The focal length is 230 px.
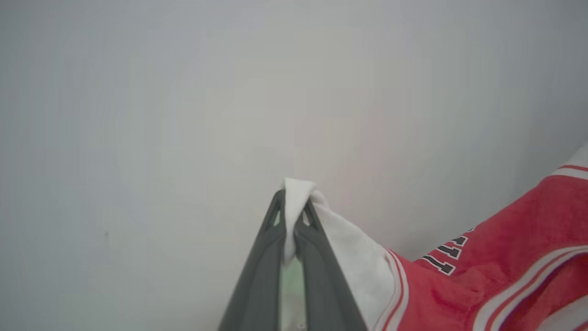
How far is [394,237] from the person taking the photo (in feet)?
1.26

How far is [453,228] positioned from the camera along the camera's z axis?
0.44m
